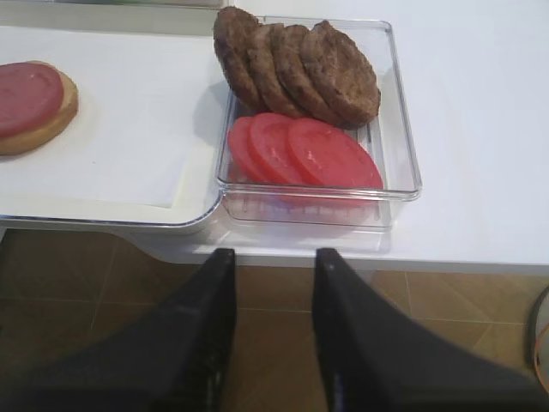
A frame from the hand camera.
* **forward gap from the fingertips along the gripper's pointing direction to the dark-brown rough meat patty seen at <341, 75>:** 0.250 metres
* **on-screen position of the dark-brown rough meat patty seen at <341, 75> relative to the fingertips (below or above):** above
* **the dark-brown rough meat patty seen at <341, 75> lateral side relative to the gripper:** right
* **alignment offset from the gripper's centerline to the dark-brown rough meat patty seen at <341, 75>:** 0.055 metres right, 0.031 metres up
